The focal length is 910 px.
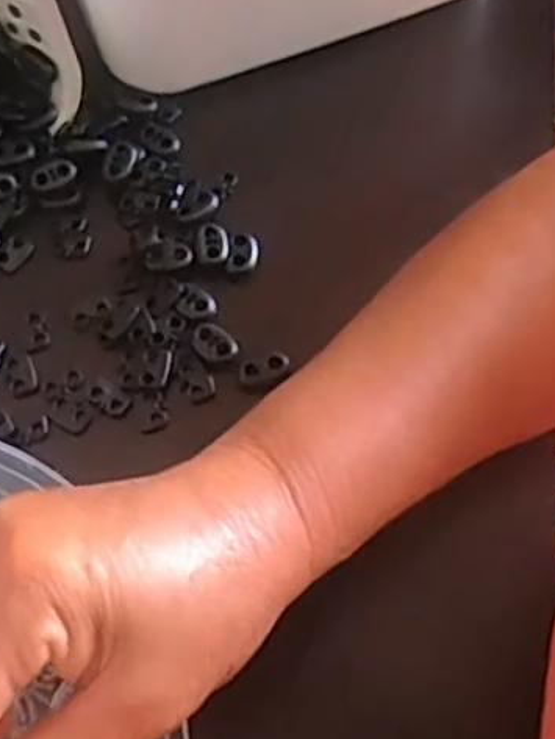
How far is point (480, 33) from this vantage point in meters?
0.465

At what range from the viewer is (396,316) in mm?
321

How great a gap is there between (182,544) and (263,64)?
283 mm

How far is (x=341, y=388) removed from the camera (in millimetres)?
298

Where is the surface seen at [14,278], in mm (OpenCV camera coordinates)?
(-119, -41, 402)

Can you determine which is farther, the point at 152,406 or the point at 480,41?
the point at 480,41

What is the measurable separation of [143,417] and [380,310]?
11.0 centimetres

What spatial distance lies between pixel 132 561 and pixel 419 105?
297 mm

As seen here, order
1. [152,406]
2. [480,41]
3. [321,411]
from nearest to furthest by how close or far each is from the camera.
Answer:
[321,411], [152,406], [480,41]

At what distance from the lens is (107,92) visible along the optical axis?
430 millimetres

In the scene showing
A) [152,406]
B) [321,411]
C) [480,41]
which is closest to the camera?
[321,411]

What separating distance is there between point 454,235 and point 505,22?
0.188m

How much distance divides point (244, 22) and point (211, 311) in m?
0.139

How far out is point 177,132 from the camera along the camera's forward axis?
43.7cm

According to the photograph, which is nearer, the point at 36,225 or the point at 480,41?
the point at 36,225

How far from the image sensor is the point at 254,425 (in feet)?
0.967

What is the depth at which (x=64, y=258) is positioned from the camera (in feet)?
1.331

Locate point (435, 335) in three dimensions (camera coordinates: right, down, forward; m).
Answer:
(0.051, -0.012, 0.307)

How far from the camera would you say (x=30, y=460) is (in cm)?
35.2

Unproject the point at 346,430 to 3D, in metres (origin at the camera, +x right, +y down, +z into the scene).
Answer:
(0.021, 0.018, 0.288)

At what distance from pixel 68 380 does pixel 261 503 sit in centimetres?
14.6

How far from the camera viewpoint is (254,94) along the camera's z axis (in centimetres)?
43.9
